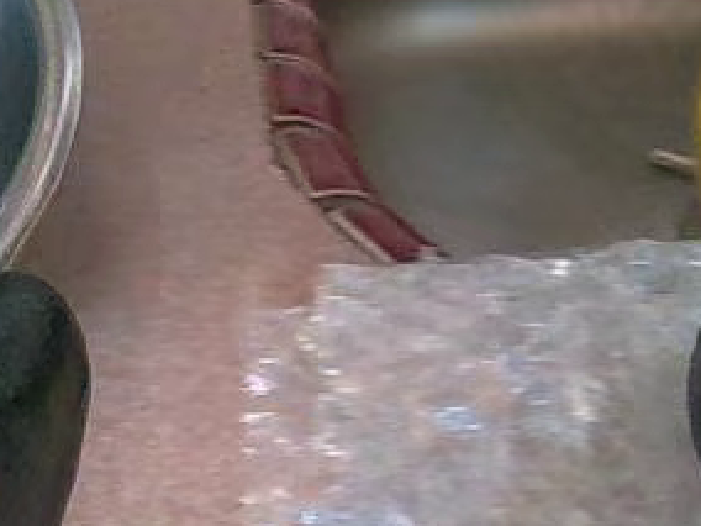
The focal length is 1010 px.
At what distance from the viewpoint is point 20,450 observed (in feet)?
0.26

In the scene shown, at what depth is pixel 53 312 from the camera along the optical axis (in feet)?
0.30

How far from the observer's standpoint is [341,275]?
0.399 ft

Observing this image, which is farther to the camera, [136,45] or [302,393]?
[136,45]

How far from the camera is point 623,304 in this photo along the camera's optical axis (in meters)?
0.12

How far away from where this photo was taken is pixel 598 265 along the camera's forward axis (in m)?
0.12

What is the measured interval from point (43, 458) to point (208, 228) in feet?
0.28

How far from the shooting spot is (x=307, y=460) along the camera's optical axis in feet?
0.34

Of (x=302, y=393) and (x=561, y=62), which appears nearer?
(x=302, y=393)

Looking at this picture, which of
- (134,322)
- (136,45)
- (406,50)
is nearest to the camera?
(134,322)

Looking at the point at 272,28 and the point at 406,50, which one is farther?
the point at 406,50

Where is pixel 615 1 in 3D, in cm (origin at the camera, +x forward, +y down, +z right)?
(46.1, -11.8, 12.0)

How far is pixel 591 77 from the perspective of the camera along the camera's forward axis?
0.45 m

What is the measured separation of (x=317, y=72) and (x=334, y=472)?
0.11 metres

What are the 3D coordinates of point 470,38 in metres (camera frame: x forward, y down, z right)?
(0.447, -0.098, 0.052)

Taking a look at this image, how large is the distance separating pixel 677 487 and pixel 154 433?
0.07 m

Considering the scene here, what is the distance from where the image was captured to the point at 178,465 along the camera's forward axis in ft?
0.45

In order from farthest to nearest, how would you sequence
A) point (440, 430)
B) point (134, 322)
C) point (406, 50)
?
point (406, 50)
point (134, 322)
point (440, 430)

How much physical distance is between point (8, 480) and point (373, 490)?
0.129ft

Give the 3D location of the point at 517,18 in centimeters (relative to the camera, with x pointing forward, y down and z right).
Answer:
(45.4, -10.9, 7.4)

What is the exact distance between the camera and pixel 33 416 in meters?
0.08

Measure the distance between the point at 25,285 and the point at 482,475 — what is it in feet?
0.16

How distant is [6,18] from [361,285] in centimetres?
8.9
